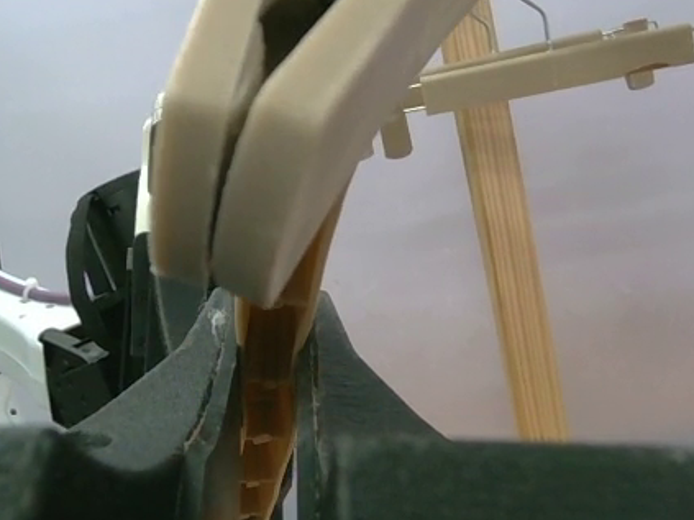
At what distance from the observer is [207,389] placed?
9.3 cm

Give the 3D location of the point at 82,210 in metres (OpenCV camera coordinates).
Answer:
(-0.141, -0.026, 0.367)

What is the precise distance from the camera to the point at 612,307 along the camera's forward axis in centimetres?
83.1

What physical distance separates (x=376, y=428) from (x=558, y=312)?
30.92 inches

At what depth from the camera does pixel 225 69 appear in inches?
2.85

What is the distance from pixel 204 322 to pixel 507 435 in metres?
0.80

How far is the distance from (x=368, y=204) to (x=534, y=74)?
1.043 ft

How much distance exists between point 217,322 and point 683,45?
18.52 inches

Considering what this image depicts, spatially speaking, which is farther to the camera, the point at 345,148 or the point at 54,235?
the point at 54,235

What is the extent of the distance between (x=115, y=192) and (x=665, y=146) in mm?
644

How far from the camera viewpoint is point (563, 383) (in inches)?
33.50

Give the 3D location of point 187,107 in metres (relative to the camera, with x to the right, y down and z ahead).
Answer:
(-0.016, -0.016, 0.071)

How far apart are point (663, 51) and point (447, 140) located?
1.011ft

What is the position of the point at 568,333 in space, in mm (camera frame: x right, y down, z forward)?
(255, 84, 836)

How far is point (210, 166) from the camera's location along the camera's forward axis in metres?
0.07

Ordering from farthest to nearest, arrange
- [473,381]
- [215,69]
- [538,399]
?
[473,381]
[538,399]
[215,69]

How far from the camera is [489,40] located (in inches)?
22.87

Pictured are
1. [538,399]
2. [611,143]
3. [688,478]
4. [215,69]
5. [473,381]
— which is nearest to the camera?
[688,478]

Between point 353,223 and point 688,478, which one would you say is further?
point 353,223

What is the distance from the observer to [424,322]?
826 millimetres

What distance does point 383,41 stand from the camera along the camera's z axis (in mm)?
78

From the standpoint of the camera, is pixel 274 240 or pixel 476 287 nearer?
pixel 274 240

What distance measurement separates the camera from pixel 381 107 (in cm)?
8.6
